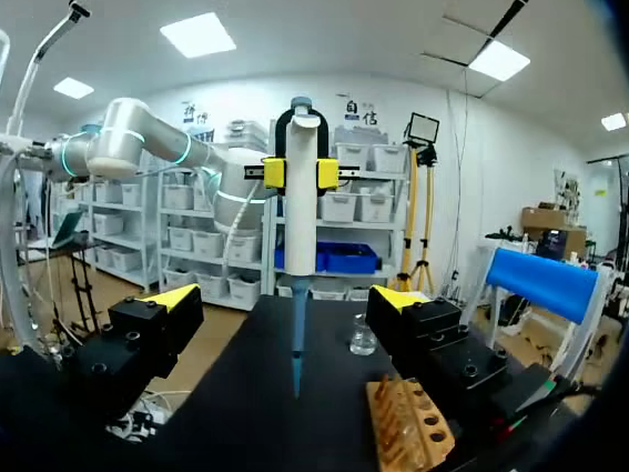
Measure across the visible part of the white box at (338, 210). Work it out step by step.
Physical size ≈ 23.0 cm
Endpoints: (338, 192), (338, 221)
Size in the image = 221 - 192 = 29 px
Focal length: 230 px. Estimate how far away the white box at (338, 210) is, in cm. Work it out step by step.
Depth = focal length · physical size / size in the image = 230 · 23.0 / 29 = 182.4 cm
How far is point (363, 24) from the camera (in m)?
1.494
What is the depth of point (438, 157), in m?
2.198
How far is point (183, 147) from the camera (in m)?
0.614
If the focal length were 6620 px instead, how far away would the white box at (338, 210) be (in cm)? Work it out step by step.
Depth = focal length · physical size / size in the image = 6620 · 23.0 / 29 = 5250.3 cm
